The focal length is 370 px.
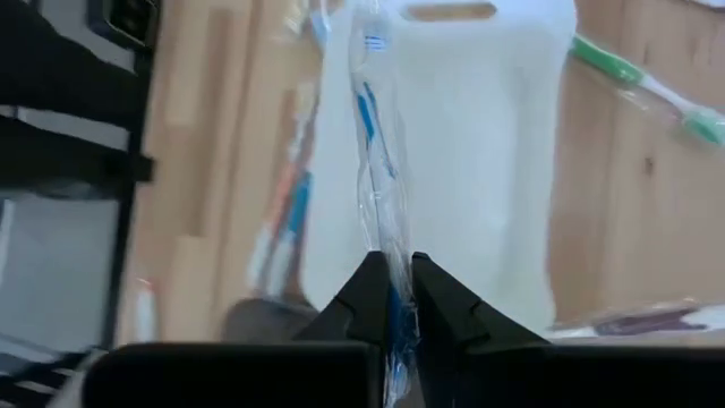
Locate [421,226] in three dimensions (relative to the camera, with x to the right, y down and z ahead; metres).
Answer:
(0.045, 0.015, 0.277)

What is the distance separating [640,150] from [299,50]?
270 millimetres

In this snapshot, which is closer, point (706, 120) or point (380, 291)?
point (380, 291)

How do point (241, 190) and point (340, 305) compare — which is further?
point (241, 190)

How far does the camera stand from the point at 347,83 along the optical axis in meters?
0.218

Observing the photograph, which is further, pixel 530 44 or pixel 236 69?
pixel 236 69

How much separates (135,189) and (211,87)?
0.122m

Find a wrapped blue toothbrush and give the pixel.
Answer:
[376,158]

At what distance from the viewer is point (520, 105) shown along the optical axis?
0.269 m

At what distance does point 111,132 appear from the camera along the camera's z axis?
34.7 centimetres

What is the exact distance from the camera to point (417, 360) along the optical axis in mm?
86

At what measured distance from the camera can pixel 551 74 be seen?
26.5 cm

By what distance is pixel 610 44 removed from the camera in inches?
10.14

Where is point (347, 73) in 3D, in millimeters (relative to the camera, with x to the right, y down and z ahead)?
(-9, -79, 218)

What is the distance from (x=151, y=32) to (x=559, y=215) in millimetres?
389

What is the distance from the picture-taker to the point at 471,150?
0.274m

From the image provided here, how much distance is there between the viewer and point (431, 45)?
28.6cm

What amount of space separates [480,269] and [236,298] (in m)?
0.204
